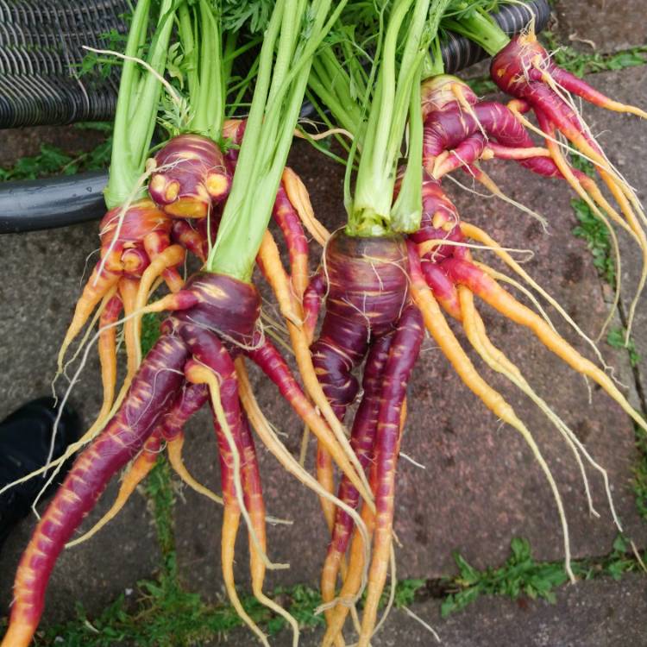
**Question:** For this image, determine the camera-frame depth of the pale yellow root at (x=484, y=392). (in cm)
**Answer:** 52.8 centimeters

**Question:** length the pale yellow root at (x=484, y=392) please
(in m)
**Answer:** 0.210 meters

